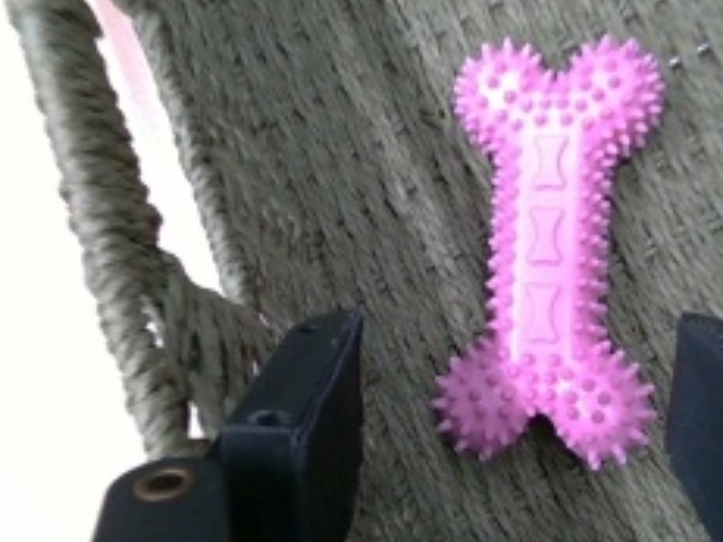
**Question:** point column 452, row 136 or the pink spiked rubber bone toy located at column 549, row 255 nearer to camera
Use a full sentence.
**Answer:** From the camera's viewpoint, the closer of point column 452, row 136 and the pink spiked rubber bone toy located at column 549, row 255 is the pink spiked rubber bone toy located at column 549, row 255.

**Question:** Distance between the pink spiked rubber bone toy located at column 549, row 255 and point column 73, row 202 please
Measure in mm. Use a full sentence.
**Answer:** The segment joining the pink spiked rubber bone toy located at column 549, row 255 and point column 73, row 202 has a length of 111 millimetres.

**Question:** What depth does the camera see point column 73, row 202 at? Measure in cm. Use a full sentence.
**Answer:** The depth of point column 73, row 202 is 11.2 centimetres.

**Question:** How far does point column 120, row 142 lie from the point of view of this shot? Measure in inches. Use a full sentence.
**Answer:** Point column 120, row 142 sits 4.9 inches from the camera.

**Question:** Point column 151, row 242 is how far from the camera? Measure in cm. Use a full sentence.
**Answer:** Point column 151, row 242 is at a depth of 12.0 centimetres.

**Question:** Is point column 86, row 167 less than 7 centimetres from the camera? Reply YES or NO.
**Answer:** NO

